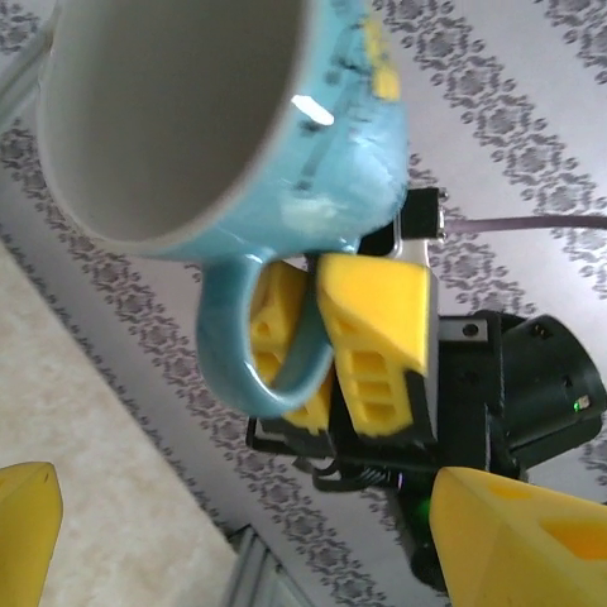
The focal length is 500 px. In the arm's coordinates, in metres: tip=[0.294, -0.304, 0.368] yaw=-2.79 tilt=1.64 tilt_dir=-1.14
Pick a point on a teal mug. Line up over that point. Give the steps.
Teal mug: at (223, 135)
Going straight down, the gripper lands: left of the picture
Gap right in the picture ~ -0.051 m, after correcting for the viewing angle (in raw pixels, the point is right of the landing spot)
Gap up in the picture ~ 0.053 m
Picture right, in the arm's axes = (cos(yaw), sin(yaw)) = (cos(-2.79), sin(-2.79)) = (-0.939, -0.344)
Picture up, in the arm's axes = (-sin(yaw), cos(yaw)) = (0.344, -0.939)
Move = gap right * picture right + gap up * picture up = -0.051 * (-0.939, -0.344) + 0.053 * (0.344, -0.939) = (0.066, -0.032) m
Goal = tip + move = (0.294, -0.304) + (0.066, -0.032) = (0.360, -0.336) m
Length of the move = sqrt(0.066**2 + (-0.032)**2) = 0.073 m
Lined up to begin with (within 0.02 m)? 0.073 >= 0.02, so no
